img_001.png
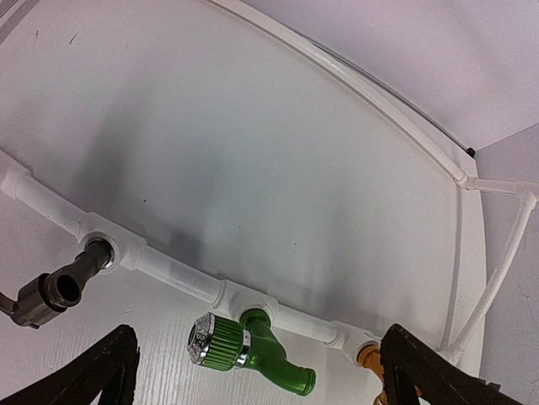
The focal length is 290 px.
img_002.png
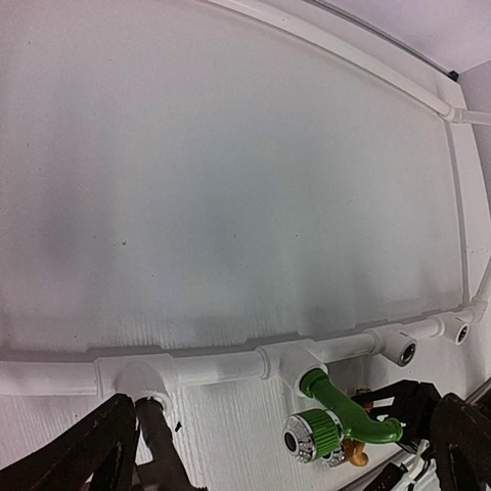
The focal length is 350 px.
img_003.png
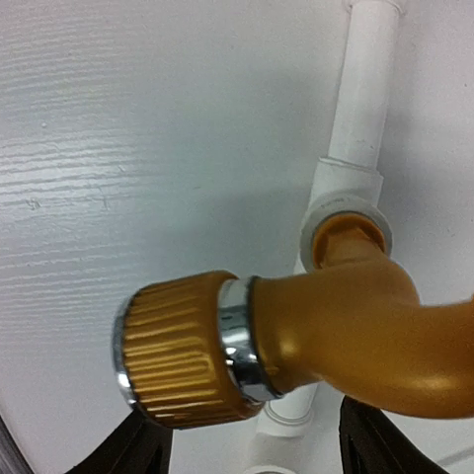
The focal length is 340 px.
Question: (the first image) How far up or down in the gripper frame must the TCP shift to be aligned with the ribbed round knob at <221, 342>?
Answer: 0.063 m down.

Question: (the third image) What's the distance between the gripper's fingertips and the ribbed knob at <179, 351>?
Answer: 0.046 m.

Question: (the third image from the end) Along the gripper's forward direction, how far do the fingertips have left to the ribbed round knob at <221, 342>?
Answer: 0.044 m.

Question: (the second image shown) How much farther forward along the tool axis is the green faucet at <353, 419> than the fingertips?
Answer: 0.094 m.

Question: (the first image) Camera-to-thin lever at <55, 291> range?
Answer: 0.113 m.

